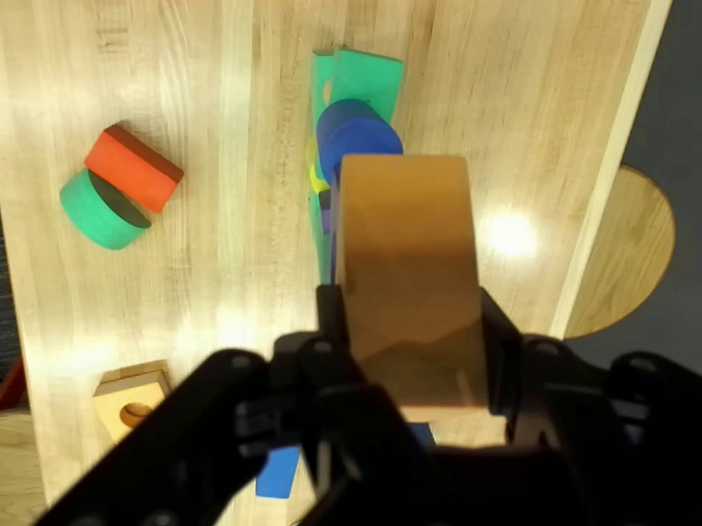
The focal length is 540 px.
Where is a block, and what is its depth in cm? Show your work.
Location: (123, 161)
Opposite edges: (96, 141), (171, 194)
Span in the image = √((171 − 96)² + (194 − 141)²) = 92 px
Real span ≈ 7.5 cm
Depth = focal length × real span ÷ span in the image = 540 × 7.5 ÷ 92 = 44.0 cm
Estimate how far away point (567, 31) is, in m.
0.48
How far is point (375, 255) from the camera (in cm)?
15.6
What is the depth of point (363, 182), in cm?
16.7
